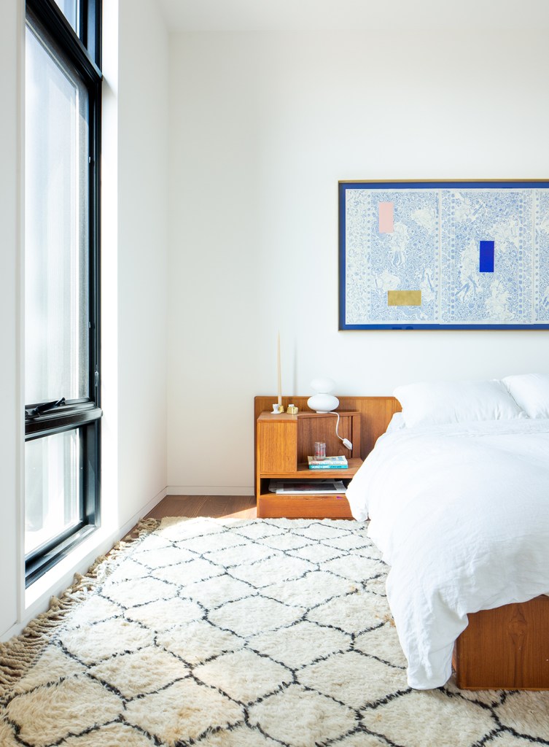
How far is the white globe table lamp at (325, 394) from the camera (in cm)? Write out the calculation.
Endpoints: (323, 378), (323, 413)
True span ≈ 21.1 cm
Span in pixels = 413 - 378 = 35 px
Focal length ≈ 540 px
Distance = focal length · true span / span in pixels = 540 · 21.1 / 35 = 325.5 cm
